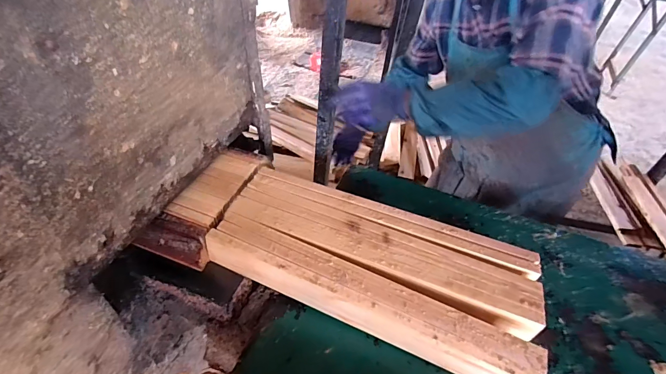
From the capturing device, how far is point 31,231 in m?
0.376

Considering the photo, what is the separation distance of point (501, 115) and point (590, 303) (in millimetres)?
373

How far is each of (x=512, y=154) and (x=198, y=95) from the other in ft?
2.388

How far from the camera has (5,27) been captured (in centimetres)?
30.0

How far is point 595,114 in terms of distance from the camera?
0.769 m

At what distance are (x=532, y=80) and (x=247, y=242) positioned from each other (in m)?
0.549

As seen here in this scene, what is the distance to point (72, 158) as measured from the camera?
1.298 ft

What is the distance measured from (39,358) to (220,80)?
0.469 metres

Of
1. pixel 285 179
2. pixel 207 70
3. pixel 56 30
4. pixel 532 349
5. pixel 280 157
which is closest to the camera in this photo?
pixel 56 30

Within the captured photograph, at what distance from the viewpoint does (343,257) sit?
1.837 ft

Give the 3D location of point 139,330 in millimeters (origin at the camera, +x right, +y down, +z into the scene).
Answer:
(-333, 248, 598)

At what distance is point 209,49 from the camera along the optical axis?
559mm

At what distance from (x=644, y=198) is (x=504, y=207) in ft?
4.029

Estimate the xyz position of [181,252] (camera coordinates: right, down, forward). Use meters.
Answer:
(-0.254, 0.110, 0.583)

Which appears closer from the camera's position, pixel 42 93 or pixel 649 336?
pixel 42 93

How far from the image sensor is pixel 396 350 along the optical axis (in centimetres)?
54.6

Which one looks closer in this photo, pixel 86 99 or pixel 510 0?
pixel 86 99

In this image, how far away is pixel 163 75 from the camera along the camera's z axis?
19.12 inches

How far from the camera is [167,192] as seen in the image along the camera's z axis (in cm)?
56.6

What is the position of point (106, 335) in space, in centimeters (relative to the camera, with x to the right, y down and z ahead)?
(-34.8, 22.7, 53.3)

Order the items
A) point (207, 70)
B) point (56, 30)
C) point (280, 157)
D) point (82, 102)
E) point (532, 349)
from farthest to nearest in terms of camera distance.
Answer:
1. point (280, 157)
2. point (207, 70)
3. point (532, 349)
4. point (82, 102)
5. point (56, 30)

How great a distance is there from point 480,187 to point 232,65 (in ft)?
2.323

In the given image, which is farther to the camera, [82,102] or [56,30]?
[82,102]
